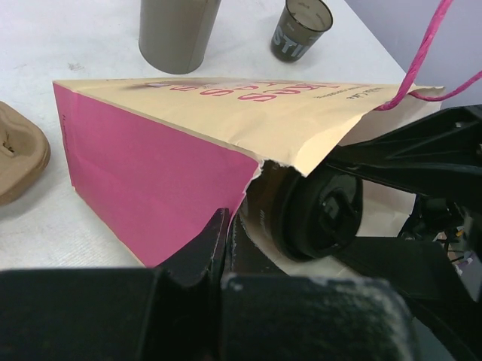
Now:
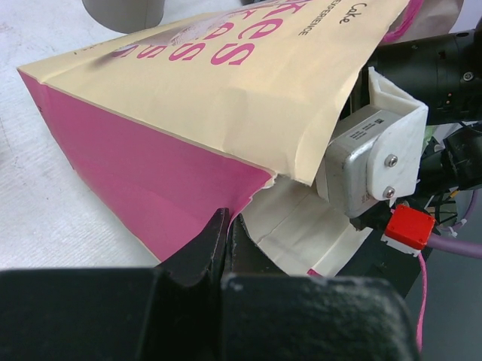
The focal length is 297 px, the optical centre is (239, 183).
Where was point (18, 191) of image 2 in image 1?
[75, 200]
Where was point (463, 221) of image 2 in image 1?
[469, 260]
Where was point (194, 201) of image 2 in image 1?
moved
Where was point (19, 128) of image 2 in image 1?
hidden
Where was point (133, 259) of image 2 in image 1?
hidden
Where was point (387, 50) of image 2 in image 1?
moved
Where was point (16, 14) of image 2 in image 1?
[87, 57]
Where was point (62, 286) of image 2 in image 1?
on the gripper
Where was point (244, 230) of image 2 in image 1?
on the gripper
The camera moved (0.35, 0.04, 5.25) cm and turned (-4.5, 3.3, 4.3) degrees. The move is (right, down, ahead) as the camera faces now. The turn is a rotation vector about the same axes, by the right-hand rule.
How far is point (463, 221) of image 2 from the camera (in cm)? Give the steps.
Same point in image 1: (469, 260)
Lens distortion: small
Corrected for the turn = (469, 260) rotated by (4.5, -3.3, -4.3) degrees = (444, 217)
Shift in x = 444 - 463 = -19 px
Pixels from centre = 444 - 239 = 205 px
Depth = (focal length · move right - pixels from centre · move ahead) / shift = (297 · 0.35 - 205 · 5.25) / (-19) = (103.95 - 1076.25) / (-19) = -972.3 / (-19) = 51.2 cm
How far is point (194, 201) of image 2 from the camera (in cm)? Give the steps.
Same point in image 1: it moved, so can't triangulate
Depth ≈ 15.7 cm
